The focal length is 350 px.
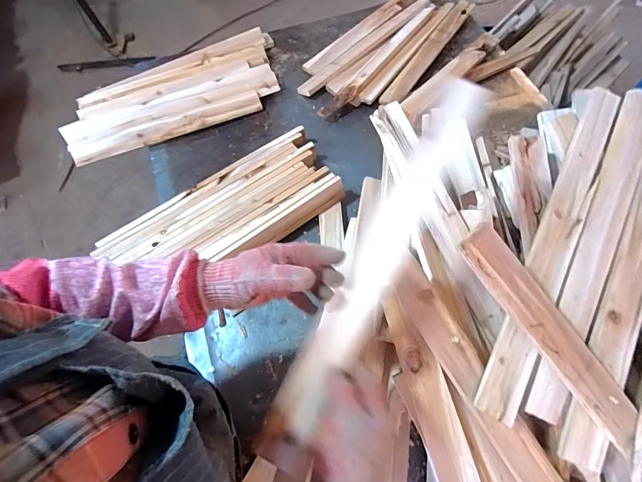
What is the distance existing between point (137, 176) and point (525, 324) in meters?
1.706

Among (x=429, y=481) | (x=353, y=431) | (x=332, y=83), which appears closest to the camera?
(x=353, y=431)

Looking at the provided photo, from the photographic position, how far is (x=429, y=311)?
47.4 centimetres

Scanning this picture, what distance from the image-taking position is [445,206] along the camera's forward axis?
551mm

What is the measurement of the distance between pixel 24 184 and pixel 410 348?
1.826 m

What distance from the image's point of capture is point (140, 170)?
1.644 metres

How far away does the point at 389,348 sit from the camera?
550 mm

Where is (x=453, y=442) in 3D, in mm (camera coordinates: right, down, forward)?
(172, 261, 460)

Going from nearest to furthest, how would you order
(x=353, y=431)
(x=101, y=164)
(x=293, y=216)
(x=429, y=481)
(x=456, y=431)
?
(x=353, y=431) < (x=456, y=431) < (x=429, y=481) < (x=293, y=216) < (x=101, y=164)

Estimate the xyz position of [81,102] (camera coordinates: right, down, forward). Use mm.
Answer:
(-593, -344, 871)

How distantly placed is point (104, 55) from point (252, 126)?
69.31 inches

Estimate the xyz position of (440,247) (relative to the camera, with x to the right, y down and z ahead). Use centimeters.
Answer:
(18.6, 1.1, 55.1)

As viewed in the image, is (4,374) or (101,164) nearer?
(4,374)

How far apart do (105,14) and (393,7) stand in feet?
5.889

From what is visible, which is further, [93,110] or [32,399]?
[93,110]

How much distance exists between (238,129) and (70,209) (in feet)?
4.020

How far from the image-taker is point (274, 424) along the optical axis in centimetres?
40.6

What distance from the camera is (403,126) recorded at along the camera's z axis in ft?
1.892

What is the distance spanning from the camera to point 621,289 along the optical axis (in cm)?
48.6

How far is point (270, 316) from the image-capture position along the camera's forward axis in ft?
2.243

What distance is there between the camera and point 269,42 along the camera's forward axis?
40.45 inches

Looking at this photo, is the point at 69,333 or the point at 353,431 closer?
the point at 69,333

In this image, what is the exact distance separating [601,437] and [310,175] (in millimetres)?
629
